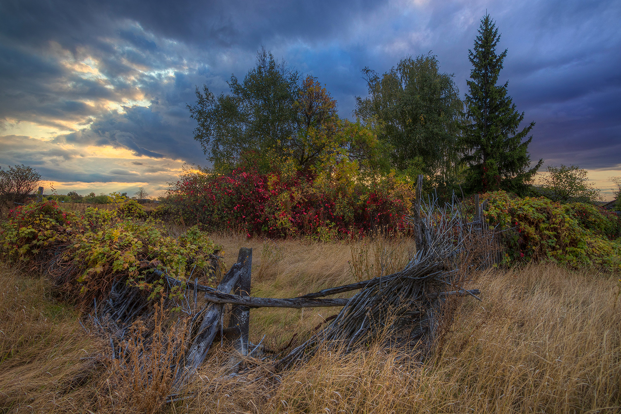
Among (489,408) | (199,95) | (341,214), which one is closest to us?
(489,408)

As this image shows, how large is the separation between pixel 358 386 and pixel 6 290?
15.1ft

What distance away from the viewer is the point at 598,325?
9.70ft

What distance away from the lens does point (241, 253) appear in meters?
3.21

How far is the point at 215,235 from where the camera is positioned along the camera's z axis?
30.1ft

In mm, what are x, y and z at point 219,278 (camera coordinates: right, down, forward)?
(-1580, 1249, 4688)

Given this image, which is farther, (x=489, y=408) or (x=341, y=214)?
(x=341, y=214)

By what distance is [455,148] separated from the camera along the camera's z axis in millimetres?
19281

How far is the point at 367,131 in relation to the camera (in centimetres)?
1297

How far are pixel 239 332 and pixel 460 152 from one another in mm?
20947

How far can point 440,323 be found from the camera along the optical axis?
2.52 meters

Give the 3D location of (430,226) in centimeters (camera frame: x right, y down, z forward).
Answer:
(154, 25, 345)

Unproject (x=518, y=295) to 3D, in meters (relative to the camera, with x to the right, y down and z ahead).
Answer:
(3.19, 1.36, 4.14)

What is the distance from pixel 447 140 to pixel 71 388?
2191 cm

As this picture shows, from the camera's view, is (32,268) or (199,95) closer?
(32,268)

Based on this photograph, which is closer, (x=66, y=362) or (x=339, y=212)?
(x=66, y=362)

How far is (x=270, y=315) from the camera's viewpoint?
3.86m

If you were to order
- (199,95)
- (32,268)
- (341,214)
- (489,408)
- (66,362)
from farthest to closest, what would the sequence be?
1. (199,95)
2. (341,214)
3. (32,268)
4. (66,362)
5. (489,408)

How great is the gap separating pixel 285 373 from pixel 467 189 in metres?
20.4

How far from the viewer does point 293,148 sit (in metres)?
13.8

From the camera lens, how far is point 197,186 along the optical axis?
1064 centimetres

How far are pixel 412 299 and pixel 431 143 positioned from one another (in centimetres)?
1950

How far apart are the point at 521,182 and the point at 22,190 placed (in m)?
28.2
